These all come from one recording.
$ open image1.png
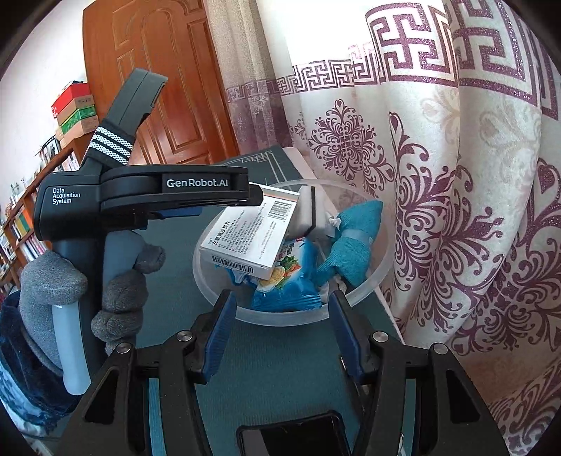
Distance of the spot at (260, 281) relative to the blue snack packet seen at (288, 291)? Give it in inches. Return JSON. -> {"estimate_in": 1.2}
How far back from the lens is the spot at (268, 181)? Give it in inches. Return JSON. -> {"estimate_in": 16.4}
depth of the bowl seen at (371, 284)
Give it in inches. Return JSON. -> {"estimate_in": 6.2}
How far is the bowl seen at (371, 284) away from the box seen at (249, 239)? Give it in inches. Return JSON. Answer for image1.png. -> {"estimate_in": 4.2}
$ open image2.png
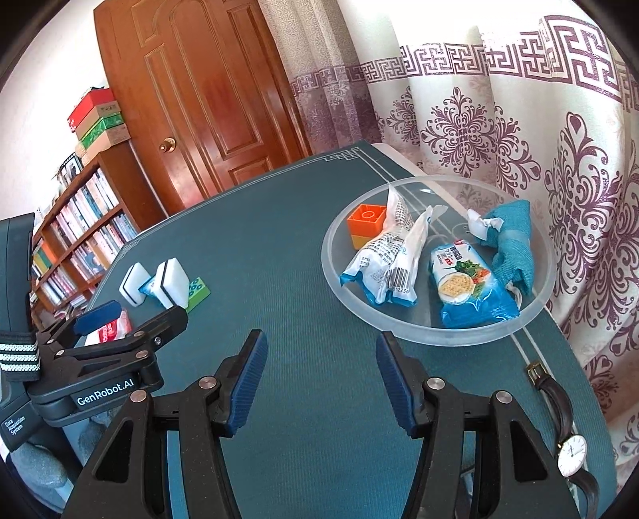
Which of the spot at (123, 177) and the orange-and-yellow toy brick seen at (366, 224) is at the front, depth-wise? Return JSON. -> {"estimate": "orange-and-yellow toy brick seen at (366, 224)"}
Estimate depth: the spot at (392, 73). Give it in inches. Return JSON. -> {"estimate_in": 14.0}
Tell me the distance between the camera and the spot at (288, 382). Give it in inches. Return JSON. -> {"estimate_in": 7.0}
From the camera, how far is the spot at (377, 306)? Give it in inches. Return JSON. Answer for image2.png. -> {"estimate_in": 7.5}
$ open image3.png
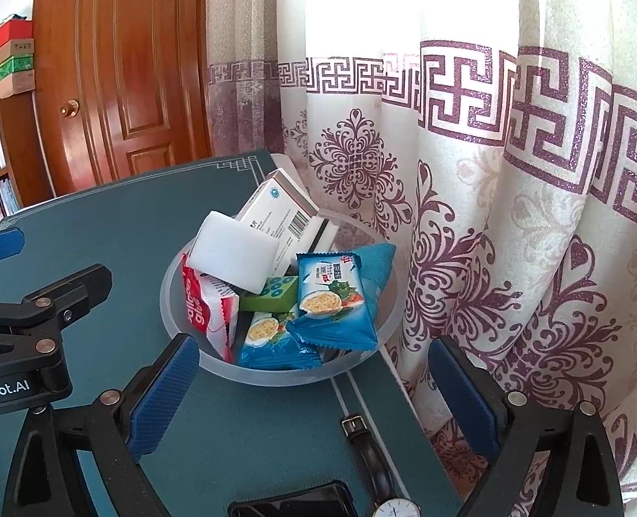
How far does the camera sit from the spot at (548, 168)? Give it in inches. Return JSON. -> {"estimate_in": 3.0}
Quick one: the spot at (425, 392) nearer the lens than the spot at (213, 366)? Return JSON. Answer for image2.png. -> {"estimate": true}
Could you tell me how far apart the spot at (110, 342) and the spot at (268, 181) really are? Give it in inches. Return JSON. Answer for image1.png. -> {"estimate_in": 14.9}
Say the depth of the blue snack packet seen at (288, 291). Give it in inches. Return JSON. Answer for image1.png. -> {"estimate_in": 6.2}
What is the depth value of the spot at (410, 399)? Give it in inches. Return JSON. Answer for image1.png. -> {"estimate_in": 4.1}
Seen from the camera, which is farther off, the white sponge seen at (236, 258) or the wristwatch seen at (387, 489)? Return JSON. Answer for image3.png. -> {"estimate": "white sponge"}
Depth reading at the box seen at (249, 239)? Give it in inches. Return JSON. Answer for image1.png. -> {"estimate_in": 7.0}
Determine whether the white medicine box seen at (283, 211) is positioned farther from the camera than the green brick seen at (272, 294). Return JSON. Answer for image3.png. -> {"estimate": true}
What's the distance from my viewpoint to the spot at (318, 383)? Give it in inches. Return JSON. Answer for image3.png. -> {"estimate_in": 8.3}
